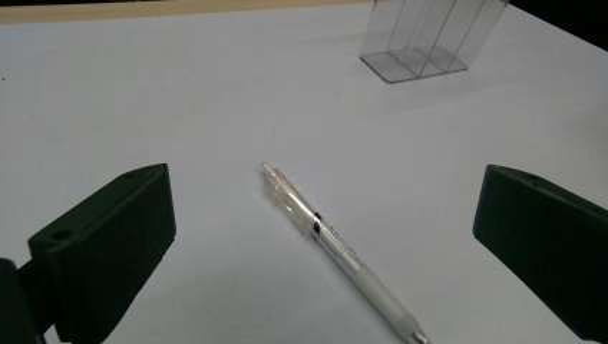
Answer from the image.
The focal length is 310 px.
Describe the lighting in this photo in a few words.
Dim, with soft shadows
Say how far the pen located at (337,251) is from the spot at (220,22). In centimeters, please. Number only.
30.9
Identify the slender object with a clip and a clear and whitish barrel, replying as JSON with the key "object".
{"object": "pen"}
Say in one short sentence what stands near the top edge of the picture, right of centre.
It is a clear plastic container.
